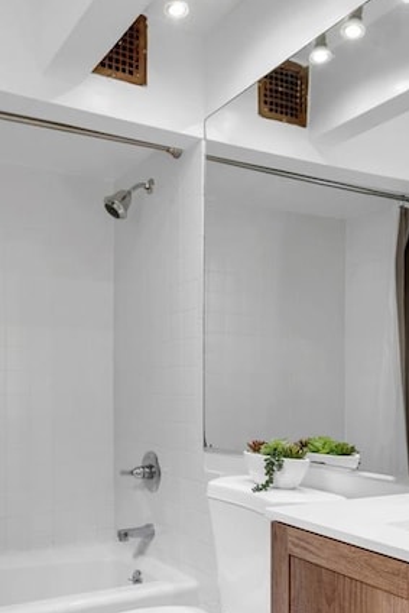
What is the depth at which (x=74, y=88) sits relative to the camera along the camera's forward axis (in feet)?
7.60

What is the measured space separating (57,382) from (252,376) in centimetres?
118

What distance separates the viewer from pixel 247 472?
2.25 metres

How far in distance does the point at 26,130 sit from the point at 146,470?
1439 mm

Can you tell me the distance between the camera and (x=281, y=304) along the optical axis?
224 cm

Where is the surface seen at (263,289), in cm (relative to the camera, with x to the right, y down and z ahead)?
(20, -4, 230)

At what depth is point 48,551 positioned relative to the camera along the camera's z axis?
9.65ft

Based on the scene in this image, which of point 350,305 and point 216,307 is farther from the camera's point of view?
point 216,307

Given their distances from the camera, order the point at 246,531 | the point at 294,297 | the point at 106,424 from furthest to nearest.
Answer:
the point at 106,424 → the point at 294,297 → the point at 246,531

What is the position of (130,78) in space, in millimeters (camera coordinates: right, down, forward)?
(-267, -785, 2436)

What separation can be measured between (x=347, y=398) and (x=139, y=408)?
1.23m

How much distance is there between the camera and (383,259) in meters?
1.84

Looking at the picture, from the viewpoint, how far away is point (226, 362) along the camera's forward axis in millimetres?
2399

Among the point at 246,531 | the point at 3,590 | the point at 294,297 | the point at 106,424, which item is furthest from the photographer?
the point at 106,424

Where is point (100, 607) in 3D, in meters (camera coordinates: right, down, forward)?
(-0.37, 1.08, 2.23)

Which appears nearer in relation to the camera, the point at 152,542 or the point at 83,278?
the point at 152,542

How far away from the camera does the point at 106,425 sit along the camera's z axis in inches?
125

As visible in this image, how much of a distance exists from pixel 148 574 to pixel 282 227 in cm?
150

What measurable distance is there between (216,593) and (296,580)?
4.03 feet

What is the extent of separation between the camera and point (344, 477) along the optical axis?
1928mm

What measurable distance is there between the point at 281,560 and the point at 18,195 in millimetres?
2327

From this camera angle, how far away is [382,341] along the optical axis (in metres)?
1.82
